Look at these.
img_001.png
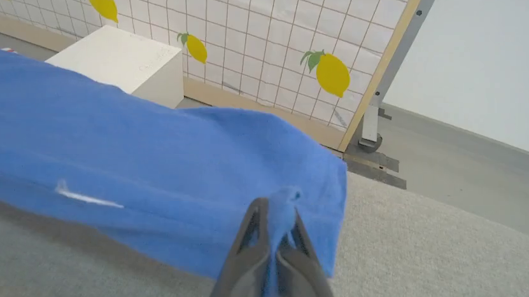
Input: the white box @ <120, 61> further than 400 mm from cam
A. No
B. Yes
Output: B
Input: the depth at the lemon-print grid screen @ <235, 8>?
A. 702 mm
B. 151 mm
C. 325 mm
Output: A
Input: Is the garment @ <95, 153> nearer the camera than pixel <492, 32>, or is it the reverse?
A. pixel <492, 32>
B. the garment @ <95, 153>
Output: B
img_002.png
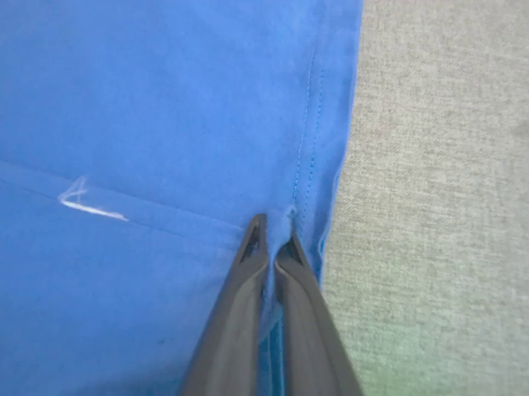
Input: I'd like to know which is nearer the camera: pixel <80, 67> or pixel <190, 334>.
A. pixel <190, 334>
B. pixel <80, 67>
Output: A
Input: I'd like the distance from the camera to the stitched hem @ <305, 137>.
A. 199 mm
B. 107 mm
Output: B
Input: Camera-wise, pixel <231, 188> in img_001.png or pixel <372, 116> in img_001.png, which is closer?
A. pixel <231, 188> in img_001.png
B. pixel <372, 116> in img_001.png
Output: A
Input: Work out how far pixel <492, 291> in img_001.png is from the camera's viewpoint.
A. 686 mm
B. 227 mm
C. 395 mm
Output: B
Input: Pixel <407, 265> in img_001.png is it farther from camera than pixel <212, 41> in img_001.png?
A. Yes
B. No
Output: B
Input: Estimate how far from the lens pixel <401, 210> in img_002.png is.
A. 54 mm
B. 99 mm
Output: B
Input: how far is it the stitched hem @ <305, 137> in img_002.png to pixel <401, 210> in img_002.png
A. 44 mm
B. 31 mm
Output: A
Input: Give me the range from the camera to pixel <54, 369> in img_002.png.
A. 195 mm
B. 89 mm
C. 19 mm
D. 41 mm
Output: B
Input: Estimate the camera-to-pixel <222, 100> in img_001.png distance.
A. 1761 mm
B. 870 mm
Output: B
